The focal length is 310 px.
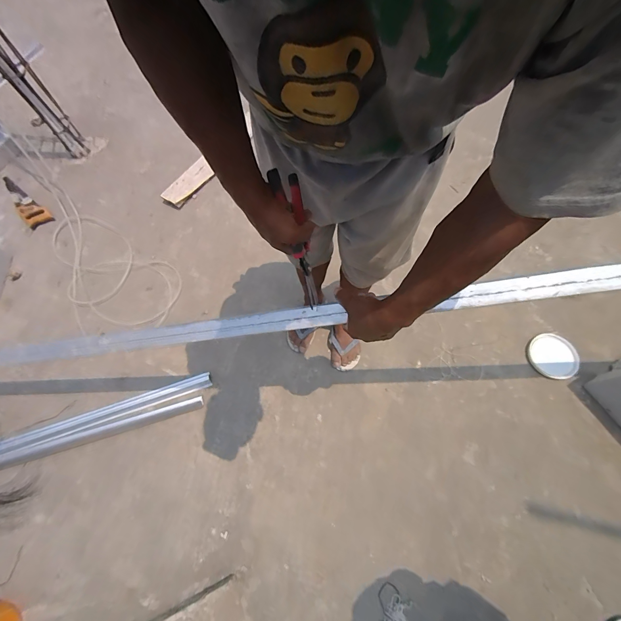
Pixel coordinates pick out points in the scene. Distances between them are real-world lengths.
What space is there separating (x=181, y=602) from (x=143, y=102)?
6.951 ft

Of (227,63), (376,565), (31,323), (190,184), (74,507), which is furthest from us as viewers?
(190,184)

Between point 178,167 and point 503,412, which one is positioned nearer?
point 503,412

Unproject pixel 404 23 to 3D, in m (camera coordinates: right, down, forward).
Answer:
(0.055, -0.168, 0.182)

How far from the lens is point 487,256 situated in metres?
0.324

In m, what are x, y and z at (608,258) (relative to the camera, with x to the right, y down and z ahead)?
(1.312, -0.230, 1.366)

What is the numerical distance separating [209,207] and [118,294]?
0.522m

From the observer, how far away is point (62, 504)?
3.061 feet

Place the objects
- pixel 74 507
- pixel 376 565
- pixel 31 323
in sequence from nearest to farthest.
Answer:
pixel 376 565
pixel 74 507
pixel 31 323

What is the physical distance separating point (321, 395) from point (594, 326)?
3.437 feet

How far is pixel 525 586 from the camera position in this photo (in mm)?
814

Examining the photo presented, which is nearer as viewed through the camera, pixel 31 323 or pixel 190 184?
pixel 31 323

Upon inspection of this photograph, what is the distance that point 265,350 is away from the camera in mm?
1101

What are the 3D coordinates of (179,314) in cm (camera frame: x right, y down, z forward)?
(-49.2, 1.4, 116.8)

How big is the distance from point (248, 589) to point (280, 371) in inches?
23.31

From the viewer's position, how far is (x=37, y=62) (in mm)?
1842

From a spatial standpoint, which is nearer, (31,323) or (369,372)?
(369,372)

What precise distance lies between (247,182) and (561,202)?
0.322 metres

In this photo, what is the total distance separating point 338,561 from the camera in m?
0.846

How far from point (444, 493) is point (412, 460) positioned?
0.391 ft

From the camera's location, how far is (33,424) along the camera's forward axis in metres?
1.027

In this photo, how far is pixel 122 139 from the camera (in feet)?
5.163

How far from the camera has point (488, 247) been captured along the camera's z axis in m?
0.317
